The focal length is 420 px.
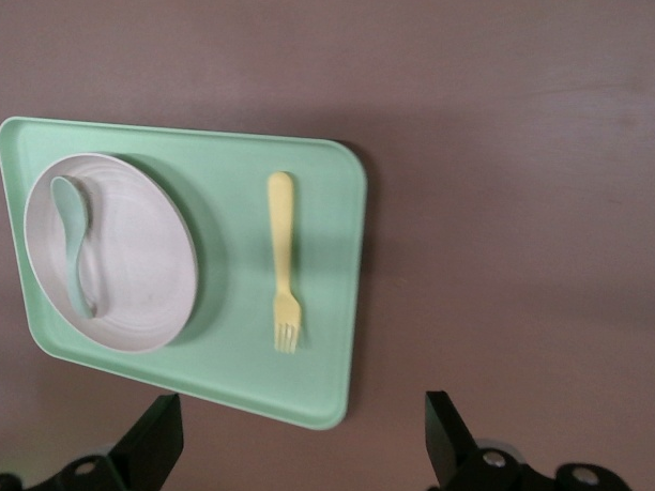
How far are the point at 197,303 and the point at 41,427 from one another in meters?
0.334

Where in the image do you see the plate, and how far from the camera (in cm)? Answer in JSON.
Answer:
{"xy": [136, 278], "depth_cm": 41.4}

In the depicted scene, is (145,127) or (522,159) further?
(145,127)

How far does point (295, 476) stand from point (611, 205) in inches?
14.89

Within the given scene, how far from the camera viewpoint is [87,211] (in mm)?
399

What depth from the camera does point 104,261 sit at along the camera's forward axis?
421 mm

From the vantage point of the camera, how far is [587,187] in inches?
10.89

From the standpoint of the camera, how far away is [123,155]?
0.383 metres

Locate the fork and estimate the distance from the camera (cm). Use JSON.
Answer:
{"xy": [283, 257], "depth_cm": 35.7}

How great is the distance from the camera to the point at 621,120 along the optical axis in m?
0.261

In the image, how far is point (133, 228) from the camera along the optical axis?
39.8 cm

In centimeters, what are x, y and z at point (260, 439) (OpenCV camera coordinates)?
(-6.9, 20.0, 42.5)

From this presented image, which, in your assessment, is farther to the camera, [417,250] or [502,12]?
[417,250]

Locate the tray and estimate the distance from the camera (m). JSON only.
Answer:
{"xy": [329, 310], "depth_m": 0.359}

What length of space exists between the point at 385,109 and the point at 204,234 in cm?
19.5

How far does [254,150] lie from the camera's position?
0.342 meters

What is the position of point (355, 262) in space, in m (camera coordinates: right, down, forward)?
(0.023, 0.014, 0.337)

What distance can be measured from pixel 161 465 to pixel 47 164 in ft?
1.299

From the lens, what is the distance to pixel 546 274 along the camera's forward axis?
299 millimetres

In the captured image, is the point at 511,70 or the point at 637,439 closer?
the point at 511,70
